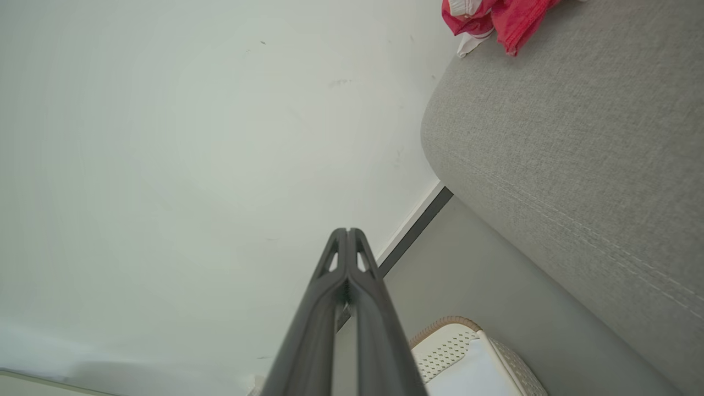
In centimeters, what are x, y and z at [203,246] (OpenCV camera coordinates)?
(-39.7, 7.7, 72.1)

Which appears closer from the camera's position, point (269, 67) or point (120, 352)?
point (269, 67)

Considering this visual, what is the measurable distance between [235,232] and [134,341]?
545 mm

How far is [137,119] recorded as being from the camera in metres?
0.551

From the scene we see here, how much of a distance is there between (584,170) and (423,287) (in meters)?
0.591

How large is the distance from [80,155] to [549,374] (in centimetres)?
98.8

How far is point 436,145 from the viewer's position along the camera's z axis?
35.7cm

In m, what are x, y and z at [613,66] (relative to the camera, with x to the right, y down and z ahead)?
(0.167, -0.096, 0.160)

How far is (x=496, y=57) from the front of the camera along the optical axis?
267 millimetres

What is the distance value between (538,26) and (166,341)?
1.147 meters

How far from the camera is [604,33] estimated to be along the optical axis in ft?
0.557

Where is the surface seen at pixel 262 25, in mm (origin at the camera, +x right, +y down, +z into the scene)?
(-171, -373, 510)

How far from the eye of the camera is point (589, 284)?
18.2 cm

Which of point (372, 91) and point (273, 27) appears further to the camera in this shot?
point (372, 91)

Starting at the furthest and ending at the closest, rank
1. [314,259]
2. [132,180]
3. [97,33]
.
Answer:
[314,259]
[132,180]
[97,33]

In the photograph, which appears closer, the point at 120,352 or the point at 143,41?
the point at 143,41

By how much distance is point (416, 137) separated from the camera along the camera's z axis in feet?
2.213

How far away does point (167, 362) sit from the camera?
91.0 cm

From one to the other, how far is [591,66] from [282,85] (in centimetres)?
53.0

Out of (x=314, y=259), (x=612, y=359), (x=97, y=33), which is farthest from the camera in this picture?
(x=314, y=259)

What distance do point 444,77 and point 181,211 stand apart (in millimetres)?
650

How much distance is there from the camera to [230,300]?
0.824 metres

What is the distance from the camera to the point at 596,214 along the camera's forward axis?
0.162 m
